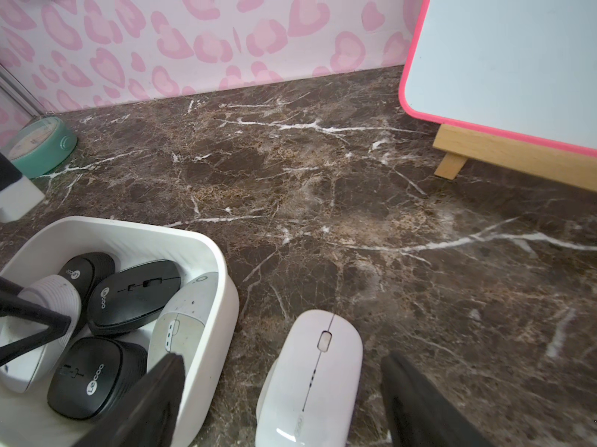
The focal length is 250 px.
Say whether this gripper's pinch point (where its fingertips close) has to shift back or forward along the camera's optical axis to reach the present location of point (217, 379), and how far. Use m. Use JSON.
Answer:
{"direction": "forward", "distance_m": 0.099}

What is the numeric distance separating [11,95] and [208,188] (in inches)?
26.33

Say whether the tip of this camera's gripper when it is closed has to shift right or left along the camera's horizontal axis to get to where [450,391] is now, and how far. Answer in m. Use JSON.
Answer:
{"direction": "right", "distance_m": 0.113}

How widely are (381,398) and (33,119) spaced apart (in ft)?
3.069

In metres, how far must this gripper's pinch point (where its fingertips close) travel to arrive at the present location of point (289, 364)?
0.096

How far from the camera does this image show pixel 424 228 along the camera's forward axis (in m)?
0.254

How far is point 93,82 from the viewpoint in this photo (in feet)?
1.753

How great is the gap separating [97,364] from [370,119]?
0.394 meters

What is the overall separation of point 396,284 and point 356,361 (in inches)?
3.07

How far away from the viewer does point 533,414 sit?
0.569 ft

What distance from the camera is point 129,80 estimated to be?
521mm

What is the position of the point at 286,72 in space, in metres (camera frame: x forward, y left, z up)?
(0.473, 0.025, 0.266)

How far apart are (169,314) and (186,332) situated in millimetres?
26

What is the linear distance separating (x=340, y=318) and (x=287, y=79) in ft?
1.414

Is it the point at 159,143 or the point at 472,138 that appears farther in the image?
the point at 159,143

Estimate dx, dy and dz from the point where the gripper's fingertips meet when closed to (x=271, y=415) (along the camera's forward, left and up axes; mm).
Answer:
(71, 12, -69)

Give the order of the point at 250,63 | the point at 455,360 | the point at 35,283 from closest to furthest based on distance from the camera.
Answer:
the point at 455,360 < the point at 35,283 < the point at 250,63

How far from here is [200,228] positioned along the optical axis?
301mm

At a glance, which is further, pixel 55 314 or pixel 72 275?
pixel 72 275

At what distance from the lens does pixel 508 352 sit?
7.58 inches

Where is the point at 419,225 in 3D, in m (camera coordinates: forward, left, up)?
(0.256, -0.117, -0.002)

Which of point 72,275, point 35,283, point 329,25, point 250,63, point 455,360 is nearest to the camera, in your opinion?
point 455,360

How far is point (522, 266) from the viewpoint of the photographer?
0.222m

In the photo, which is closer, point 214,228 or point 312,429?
point 312,429

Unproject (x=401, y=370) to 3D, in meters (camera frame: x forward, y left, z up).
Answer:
(0.084, -0.033, -0.045)

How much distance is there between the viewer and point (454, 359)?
0.194m

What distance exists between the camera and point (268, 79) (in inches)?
19.15
